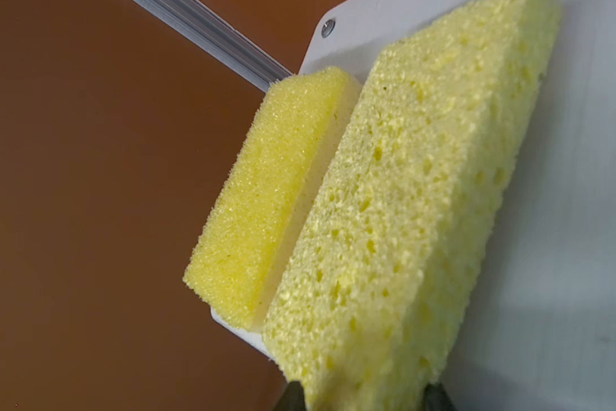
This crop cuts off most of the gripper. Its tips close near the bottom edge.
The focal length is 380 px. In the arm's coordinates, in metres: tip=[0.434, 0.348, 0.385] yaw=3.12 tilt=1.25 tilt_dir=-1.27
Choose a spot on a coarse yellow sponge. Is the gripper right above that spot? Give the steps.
Coarse yellow sponge: pixel (418, 217)
Spot straight below the gripper: (356, 398)
Offset right in the image ~ 0.025 m
Offset up in the image ~ 0.037 m
Image right, in the arm's axes = (cos(yaw), sin(yaw)) = (cos(3.12), sin(3.12)) = (-1.000, 0.022)
Image up, in the arm's axes = (-sin(yaw), cos(yaw)) = (-0.022, -1.000)
Move = offset right * image right + offset up * image up = 0.025 * (-1.000, 0.022) + 0.037 * (-0.022, -1.000) = (-0.026, -0.036) m
New position = tip + move = (0.434, 0.348) + (-0.026, -0.036) = (0.408, 0.312) m
Distance to move = sqrt((-0.026)**2 + (-0.036)**2) = 0.044 m
Lined up (within 0.02 m)? 0.044 >= 0.02, so no
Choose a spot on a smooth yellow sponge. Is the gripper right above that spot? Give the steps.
Smooth yellow sponge: pixel (263, 189)
Spot straight below the gripper: (356, 398)
Offset right in the image ~ -0.060 m
Offset up in the image ~ 0.090 m
Image right, in the arm's axes = (cos(yaw), sin(yaw)) = (cos(3.12), sin(3.12)) = (-1.000, 0.022)
Image up, in the arm's axes = (-sin(yaw), cos(yaw)) = (-0.022, -1.000)
Move = offset right * image right + offset up * image up = -0.060 * (-1.000, 0.022) + 0.090 * (-0.022, -1.000) = (0.058, -0.091) m
New position = tip + move = (0.434, 0.348) + (0.058, -0.091) = (0.492, 0.257) m
Distance to move = sqrt(0.058**2 + (-0.091)**2) = 0.108 m
Lined up (within 0.02 m)? 0.108 >= 0.02, so no
